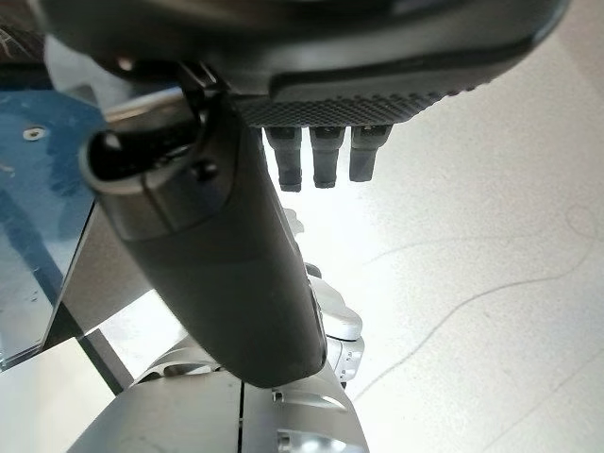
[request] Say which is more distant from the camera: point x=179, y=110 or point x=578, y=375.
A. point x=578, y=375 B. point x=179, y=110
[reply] A
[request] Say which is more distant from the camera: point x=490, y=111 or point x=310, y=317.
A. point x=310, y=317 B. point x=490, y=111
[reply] B
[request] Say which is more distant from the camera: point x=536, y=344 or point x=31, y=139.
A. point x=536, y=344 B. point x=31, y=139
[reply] A
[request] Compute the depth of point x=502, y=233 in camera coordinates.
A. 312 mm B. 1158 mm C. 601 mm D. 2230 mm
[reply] C
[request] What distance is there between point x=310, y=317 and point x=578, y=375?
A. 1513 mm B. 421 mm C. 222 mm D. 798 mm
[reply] D
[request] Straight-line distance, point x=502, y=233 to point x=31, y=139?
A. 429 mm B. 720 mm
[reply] B
